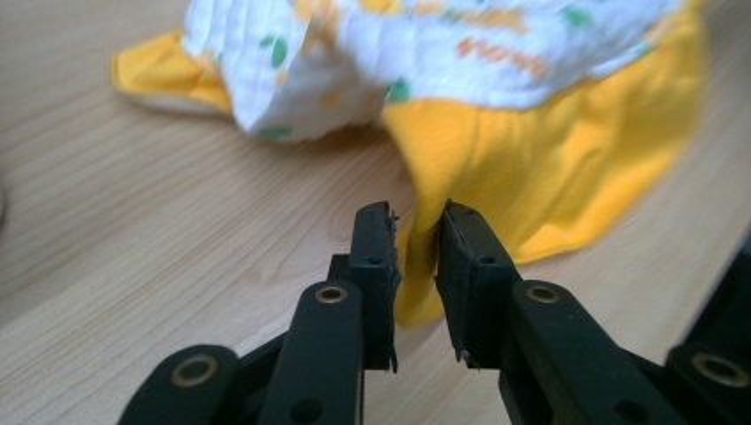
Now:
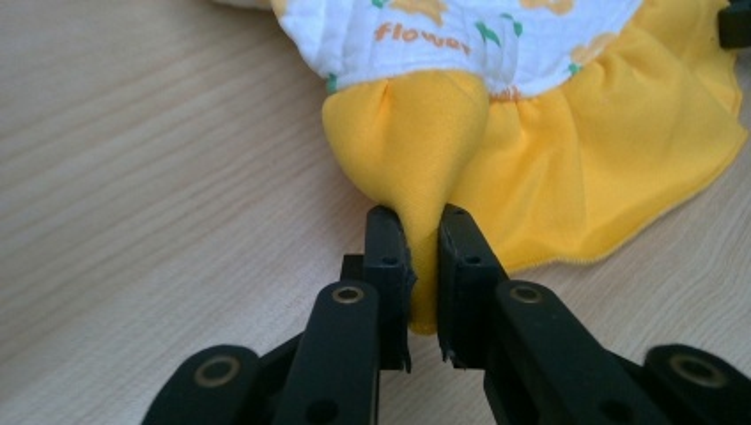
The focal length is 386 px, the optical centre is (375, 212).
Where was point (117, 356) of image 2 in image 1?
[162, 249]
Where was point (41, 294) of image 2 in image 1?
[105, 208]
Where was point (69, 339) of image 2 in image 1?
[127, 238]
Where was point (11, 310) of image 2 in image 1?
[85, 219]
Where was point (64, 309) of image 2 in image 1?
[122, 218]
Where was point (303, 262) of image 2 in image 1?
[298, 187]
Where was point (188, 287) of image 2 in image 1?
[212, 204]
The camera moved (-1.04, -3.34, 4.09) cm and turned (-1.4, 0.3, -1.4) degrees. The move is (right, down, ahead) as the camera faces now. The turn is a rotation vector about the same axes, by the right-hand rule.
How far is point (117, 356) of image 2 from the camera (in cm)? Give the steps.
Match in image 1: (162, 249)
Lens distortion: small
Corrected for the turn = (162, 249) rotated by (1.4, -0.3, 1.4) degrees = (159, 234)
Disparity in y = 234 - 356 = -122 px
Pixels from centre = 234 - 212 = 22 px
Depth = (focal length * move down - pixels from centre * move ahead) / disparity = (386 * (-3.34) - 22 * 4.09) / (-122) = (-1289.24 - 89.98) / (-122) = -1379.22 / (-122) = 11.3 cm
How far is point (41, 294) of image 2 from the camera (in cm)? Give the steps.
Match in image 1: (105, 208)
Lens distortion: small
Corrected for the turn = (105, 208) rotated by (1.4, -0.3, 1.4) degrees = (102, 192)
Disparity in y = 192 - 294 = -102 px
Pixels from centre = 192 - 212 = -20 px
Depth = (focal length * move down - pixels from centre * move ahead) / disparity = (386 * (-3.34) - (-20) * 4.09) / (-102) = (-1289.24 - (-81.8)) / (-102) = -1207.44 / (-102) = 11.8 cm
